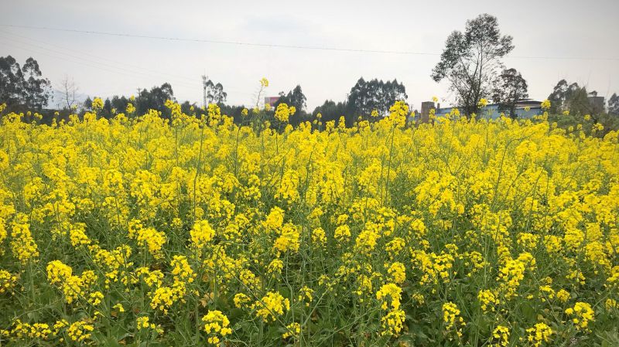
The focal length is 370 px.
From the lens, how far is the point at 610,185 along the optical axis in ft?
17.4

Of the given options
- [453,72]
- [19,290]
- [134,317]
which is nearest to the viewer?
[134,317]

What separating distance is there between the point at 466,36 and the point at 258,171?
96.9 feet

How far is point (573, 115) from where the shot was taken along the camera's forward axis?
15.5 m

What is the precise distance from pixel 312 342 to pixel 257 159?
2868 mm

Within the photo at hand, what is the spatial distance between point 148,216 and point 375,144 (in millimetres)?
5988

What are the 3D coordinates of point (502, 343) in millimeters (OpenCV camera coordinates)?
(1252, 1104, 2418)

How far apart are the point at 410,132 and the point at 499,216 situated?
6.72 m

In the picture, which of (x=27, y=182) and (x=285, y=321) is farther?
(x=27, y=182)

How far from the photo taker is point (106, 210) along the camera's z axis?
349 cm

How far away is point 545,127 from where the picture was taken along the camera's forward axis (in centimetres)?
603

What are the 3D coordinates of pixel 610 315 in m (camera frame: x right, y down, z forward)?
(2.43, 1.15, 3.00)

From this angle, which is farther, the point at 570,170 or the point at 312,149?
the point at 570,170

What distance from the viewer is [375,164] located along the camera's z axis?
446cm

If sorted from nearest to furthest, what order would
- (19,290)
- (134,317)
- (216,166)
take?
(134,317) → (19,290) → (216,166)

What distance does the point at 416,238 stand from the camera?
10.7ft

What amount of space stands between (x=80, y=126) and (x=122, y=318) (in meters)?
8.38

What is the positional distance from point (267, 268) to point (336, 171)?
4.35 feet

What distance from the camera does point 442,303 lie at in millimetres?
3043

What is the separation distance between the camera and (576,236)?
3096mm

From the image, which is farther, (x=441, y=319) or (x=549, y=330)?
(x=441, y=319)

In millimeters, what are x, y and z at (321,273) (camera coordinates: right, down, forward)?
(104, 868, 3240)

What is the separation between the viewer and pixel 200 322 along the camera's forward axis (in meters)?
2.87
